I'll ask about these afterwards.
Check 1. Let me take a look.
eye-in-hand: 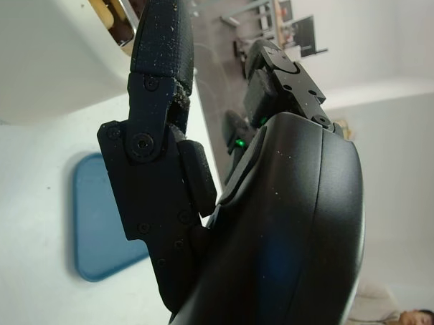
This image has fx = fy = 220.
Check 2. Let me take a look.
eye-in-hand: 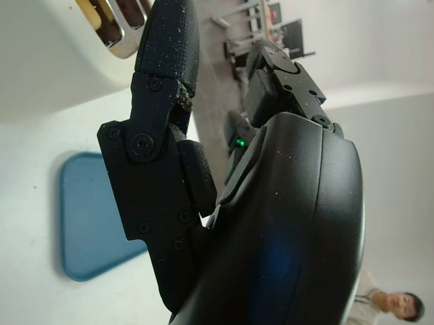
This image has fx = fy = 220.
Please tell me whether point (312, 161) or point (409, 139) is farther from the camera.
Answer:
Point (409, 139).
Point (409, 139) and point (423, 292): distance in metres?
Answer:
1.885 metres.
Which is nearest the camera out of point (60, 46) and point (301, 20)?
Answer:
Point (60, 46).
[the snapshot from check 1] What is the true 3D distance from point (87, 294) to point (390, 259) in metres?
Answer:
3.551 metres.
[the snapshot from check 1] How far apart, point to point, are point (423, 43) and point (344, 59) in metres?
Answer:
0.799 metres.
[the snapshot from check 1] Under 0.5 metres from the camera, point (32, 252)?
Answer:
Yep.
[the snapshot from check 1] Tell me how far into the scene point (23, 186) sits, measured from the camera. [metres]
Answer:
0.210 metres.
